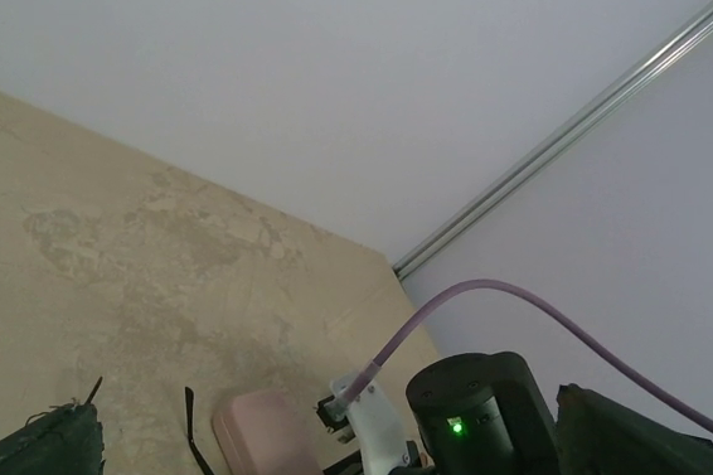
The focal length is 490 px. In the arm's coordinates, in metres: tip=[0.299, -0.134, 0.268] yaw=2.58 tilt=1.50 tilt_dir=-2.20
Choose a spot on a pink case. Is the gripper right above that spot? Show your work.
Pink case: at (258, 430)
Where the gripper would land: below the picture
Error right in the picture ≈ 0.134 m
Error up in the picture ≈ 0.205 m
Picture right, in the arm's axes = (cos(yaw), sin(yaw)) = (cos(2.58), sin(2.58)) = (-0.846, 0.533)
Picture up, in the arm's axes = (-sin(yaw), cos(yaw)) = (-0.533, -0.846)
Move = error right × picture right + error up × picture up = 0.134 × (-0.846, 0.533) + 0.205 × (-0.533, -0.846) = (-0.223, -0.102) m
Target = tip + move = (0.299, -0.134) + (-0.223, -0.102) = (0.076, -0.236) m
Distance to move = √((-0.223)² + (-0.102)²) = 0.245 m
Lined up (within 0.02 m)? 0.245 ≥ 0.02, so no
